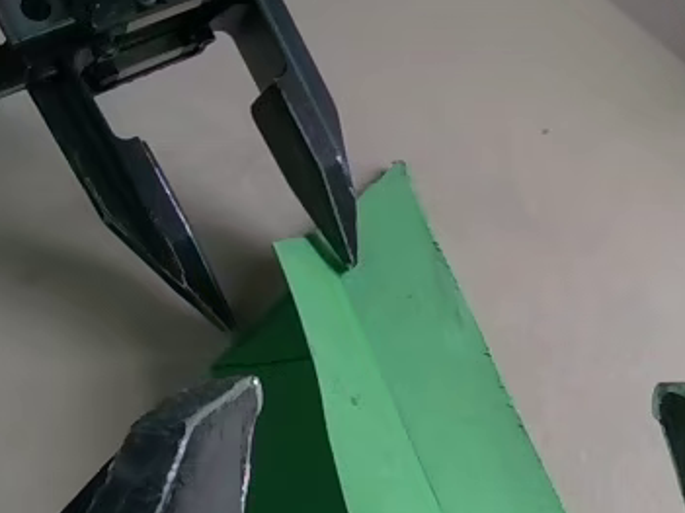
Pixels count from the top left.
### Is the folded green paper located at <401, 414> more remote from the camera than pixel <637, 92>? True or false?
False.

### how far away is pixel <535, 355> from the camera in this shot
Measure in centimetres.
20.0

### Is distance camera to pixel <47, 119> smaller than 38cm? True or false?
True.

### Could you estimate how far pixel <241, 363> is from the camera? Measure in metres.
0.187

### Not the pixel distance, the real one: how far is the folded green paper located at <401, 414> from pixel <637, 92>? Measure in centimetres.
17.3

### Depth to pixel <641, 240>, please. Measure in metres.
0.228

